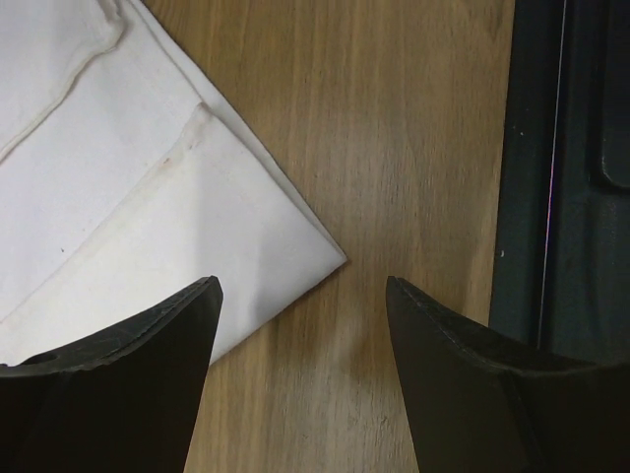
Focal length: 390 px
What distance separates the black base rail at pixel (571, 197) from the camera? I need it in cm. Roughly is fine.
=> 15 centimetres.
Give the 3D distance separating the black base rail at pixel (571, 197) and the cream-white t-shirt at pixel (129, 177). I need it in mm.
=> 214 millimetres.
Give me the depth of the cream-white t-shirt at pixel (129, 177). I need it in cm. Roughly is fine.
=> 21 centimetres.
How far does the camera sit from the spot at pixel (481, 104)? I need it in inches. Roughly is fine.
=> 6 inches.
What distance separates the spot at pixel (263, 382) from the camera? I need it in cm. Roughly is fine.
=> 19 centimetres.
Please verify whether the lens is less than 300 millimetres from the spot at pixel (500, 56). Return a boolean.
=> True
